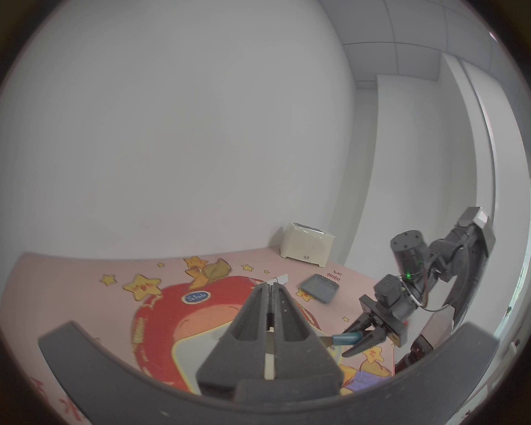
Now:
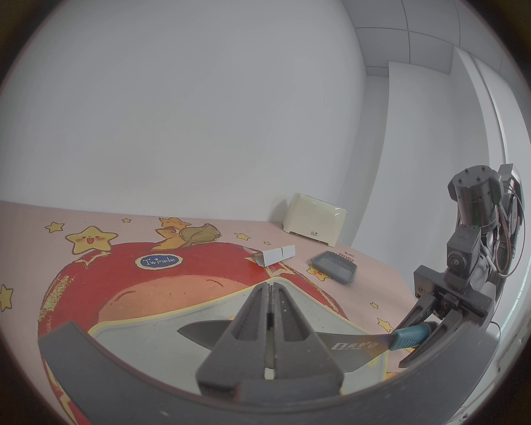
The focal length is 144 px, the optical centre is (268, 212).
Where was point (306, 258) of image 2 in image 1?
[296, 283]
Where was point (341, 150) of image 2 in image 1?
[334, 170]
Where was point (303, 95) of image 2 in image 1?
[294, 134]
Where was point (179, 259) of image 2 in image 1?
[208, 294]
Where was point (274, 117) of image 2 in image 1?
[268, 162]
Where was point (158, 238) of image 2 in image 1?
[189, 278]
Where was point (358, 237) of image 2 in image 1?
[353, 250]
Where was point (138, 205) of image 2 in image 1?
[167, 251]
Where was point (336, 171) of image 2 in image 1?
[330, 190]
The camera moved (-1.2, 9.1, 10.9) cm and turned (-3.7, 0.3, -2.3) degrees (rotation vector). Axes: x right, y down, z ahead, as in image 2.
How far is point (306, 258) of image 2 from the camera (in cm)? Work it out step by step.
Same point in image 1: (296, 283)
Lens distortion: too large to triangulate
Depth ≈ 35.9 cm
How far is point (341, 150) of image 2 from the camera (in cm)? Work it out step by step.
Same point in image 1: (334, 170)
Lens distortion: too large to triangulate
Depth ≈ 109.5 cm
